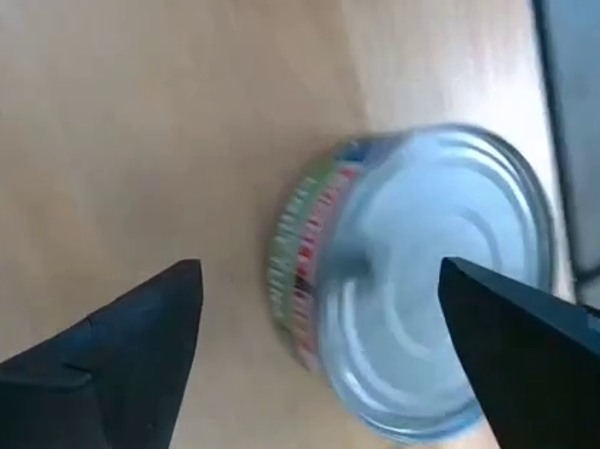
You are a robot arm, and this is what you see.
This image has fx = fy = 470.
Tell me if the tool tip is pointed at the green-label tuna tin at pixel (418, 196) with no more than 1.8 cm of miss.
no
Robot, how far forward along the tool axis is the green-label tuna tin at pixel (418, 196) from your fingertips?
21 mm or so.
